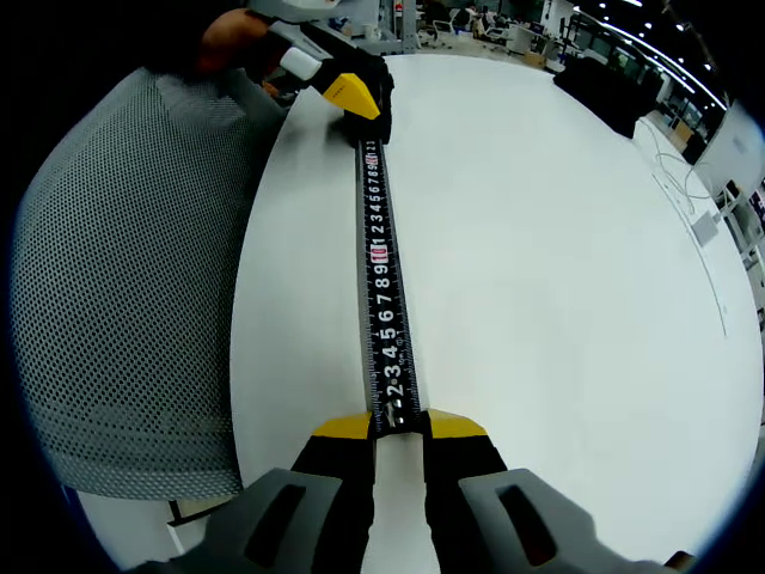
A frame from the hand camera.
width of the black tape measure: 0.9 inches
